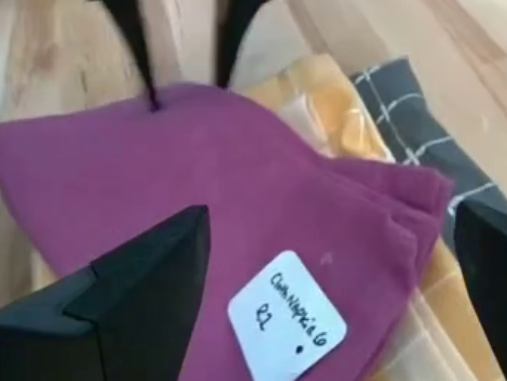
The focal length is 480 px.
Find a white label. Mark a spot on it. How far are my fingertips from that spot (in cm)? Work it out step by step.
Where the fingertips would meet: pixel (337, 228), depth ≈ 11.0 cm
White label: pixel (288, 316), depth ≈ 19.6 cm
Ahead = object depth - fingertip depth = 19.6 - 11.0 = 8.6 cm
Right of the fingertips ≈ -1.2 cm
Down from the fingertips ≈ 5.1 cm
Total distance = √(ahead² + right² + down²) = √(8.6² + (-1.2)² + 5.1²) = 10.1 cm
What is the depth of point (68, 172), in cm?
26.4
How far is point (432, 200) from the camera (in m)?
0.209
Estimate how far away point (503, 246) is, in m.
0.086
